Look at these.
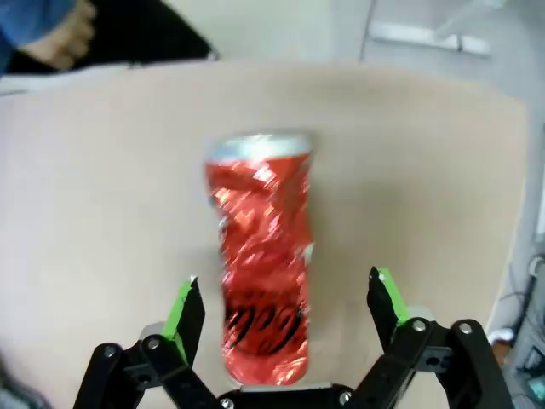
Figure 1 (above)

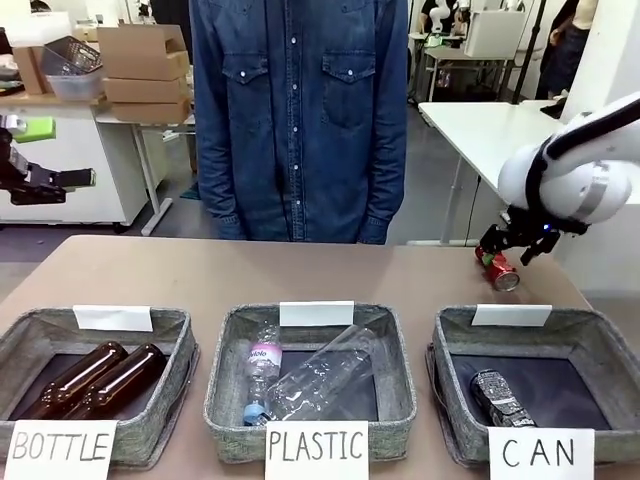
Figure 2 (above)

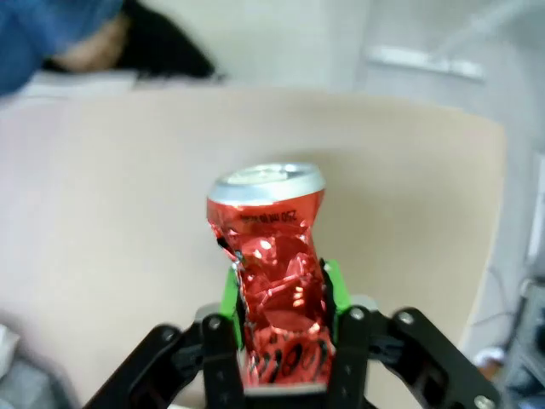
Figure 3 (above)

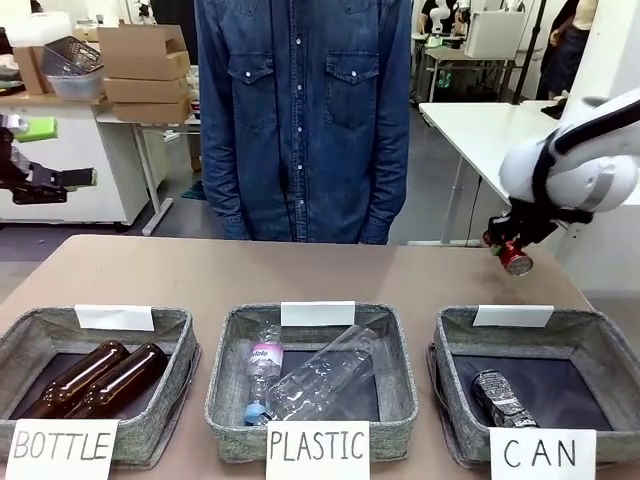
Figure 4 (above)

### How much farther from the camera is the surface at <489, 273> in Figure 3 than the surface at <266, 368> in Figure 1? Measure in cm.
91.0 centimetres.

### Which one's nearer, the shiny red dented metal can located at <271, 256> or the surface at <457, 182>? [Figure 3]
The shiny red dented metal can located at <271, 256>.

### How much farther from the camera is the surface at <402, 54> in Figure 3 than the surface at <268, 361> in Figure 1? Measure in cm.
85.1 centimetres.

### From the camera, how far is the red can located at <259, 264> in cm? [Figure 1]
14.2 centimetres.

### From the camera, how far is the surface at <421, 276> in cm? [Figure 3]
23.5 centimetres.

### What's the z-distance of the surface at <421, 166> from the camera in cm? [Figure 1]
16.4 centimetres.

